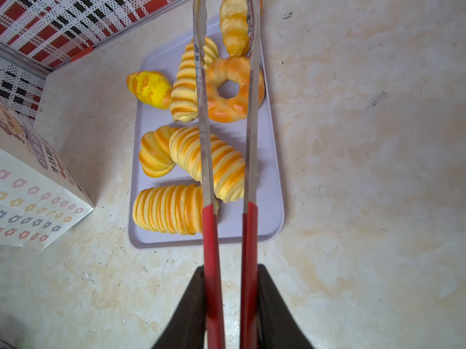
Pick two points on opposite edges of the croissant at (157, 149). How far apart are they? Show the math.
Real span ≈ 7.8 cm
Edge pixels: (155, 177), (159, 127)
Span in pixels = √((159 - 155)² + (177 - 127)²) = 50 px
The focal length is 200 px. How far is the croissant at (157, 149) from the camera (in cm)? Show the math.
Depth = focal length · real span / span in pixels = 200 · 7.8 / 50 = 31.2 cm
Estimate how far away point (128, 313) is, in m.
0.315
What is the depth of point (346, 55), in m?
0.261
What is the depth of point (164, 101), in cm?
35.5
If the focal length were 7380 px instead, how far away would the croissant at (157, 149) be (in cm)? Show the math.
Depth = focal length · real span / span in pixels = 7380 · 7.8 / 50 = 1151.3 cm
